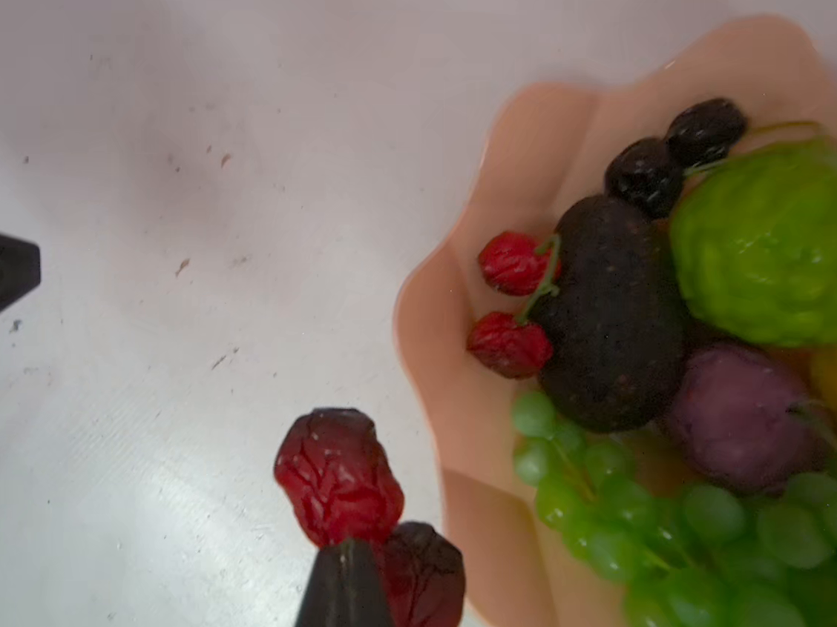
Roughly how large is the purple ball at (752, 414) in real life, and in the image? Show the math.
Physical span ≈ 4.8 cm
Opposite edges: (721, 485), (776, 361)
Apparent span = √((776 − 721)² + (485 − 361)²) = 136 px
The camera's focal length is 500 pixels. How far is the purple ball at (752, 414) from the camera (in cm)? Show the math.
Distance from the camera = focal length × physical span ÷ apparent span = 500 × 4.8 ÷ 136 = 17.6 cm
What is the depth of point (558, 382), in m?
0.20
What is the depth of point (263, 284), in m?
0.28
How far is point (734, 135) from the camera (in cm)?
20.1
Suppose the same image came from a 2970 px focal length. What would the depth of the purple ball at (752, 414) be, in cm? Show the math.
Distance from the camera = focal length × physical span ÷ apparent span = 2970 × 4.8 ÷ 136 = 104.8 cm
